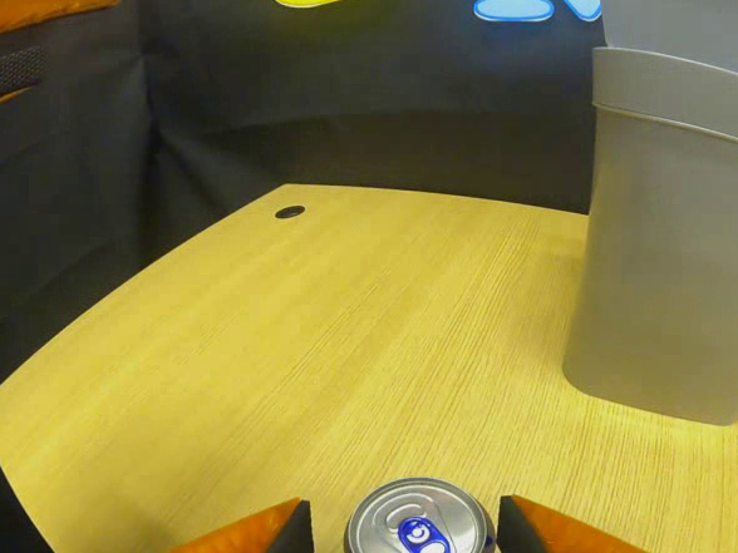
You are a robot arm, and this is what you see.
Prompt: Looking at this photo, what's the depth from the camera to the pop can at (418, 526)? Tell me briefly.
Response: Depth: 11.2 cm.

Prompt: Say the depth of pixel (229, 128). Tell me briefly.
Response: The camera is 80.2 cm from pixel (229, 128).

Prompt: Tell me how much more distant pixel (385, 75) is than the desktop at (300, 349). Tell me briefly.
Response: Something like 20.6 cm.

